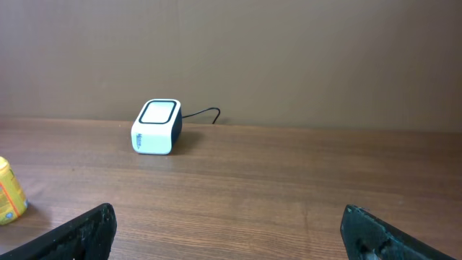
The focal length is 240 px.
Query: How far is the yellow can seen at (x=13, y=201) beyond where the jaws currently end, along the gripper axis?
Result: 19.0cm from the fingertips.
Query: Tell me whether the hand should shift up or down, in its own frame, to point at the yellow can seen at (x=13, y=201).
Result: Move the gripper down.
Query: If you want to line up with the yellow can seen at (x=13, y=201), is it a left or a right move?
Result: Left for the yellow can seen at (x=13, y=201).
